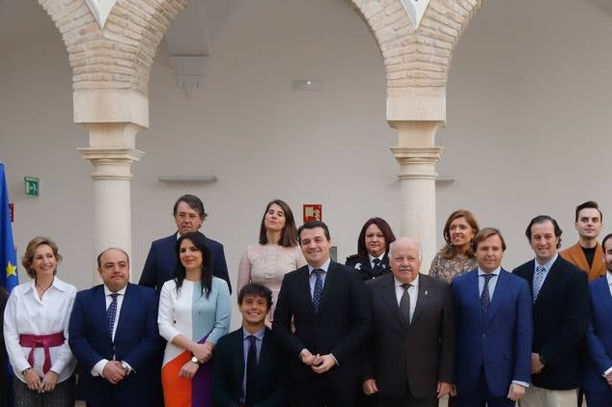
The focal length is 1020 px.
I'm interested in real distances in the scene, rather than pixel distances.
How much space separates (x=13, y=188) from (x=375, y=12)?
4946 millimetres

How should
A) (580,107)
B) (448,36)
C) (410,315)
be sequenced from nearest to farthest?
(410,315)
(448,36)
(580,107)

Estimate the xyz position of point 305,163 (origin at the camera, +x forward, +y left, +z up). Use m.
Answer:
(10.58, 0.00, 0.41)

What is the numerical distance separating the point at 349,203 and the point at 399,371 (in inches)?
214

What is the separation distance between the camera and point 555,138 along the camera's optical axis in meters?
10.2

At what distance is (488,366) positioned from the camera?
5058mm

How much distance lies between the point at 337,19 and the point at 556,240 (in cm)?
578

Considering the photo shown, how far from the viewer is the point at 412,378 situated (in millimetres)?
5079

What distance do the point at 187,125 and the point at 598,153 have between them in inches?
166

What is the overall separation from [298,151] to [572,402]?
5.80 m

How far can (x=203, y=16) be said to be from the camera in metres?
10.5

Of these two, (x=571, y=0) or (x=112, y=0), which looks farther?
(x=571, y=0)

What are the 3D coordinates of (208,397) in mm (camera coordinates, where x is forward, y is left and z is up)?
(5504, 522, -1045)

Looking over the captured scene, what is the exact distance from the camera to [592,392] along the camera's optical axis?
5.15m

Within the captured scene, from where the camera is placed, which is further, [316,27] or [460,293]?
[316,27]

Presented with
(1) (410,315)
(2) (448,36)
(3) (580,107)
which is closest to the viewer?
(1) (410,315)

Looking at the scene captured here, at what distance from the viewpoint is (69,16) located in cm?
806

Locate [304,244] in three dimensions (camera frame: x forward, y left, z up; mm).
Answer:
(5268, 4, -212)

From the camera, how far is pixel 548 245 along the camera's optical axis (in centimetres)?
524

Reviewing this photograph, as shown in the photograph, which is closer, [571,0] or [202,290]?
[202,290]

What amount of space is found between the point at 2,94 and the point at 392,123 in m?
5.04

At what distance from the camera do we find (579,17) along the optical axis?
10.3 meters

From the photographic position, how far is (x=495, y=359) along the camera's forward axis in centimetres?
506
